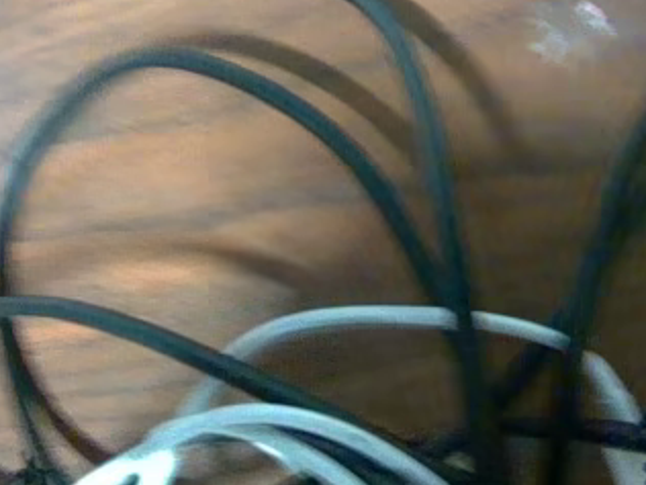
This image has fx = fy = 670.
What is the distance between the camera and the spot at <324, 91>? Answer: Looks like 152 millimeters.
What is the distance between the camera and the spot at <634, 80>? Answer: Looks like 128 millimeters.
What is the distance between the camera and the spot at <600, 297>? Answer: Looks like 123 millimeters.
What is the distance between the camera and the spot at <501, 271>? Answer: Looks like 131 millimeters.
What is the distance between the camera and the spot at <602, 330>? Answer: Looks like 122 millimeters.
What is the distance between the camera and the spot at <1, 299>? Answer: Looks like 178 millimeters.
